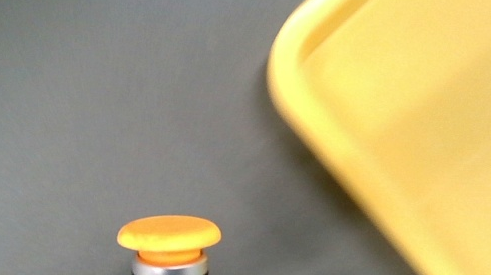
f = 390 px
[request] To tow the yellow tray at <388, 69> toward the nearer side edge of the picture, do you pull it left? Format: JSON
[reply] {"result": "no"}
[request] Is the horizontal gap from the yellow button at <167, 241> to the right edge bigger than half the image width? Format: JSON
[reply] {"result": "yes"}
[request] If the image were mistakenly rotated 180 degrees, which side of centre would the yellow tray at <388, 69> land on, left or right? Format: JSON
[reply] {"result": "left"}
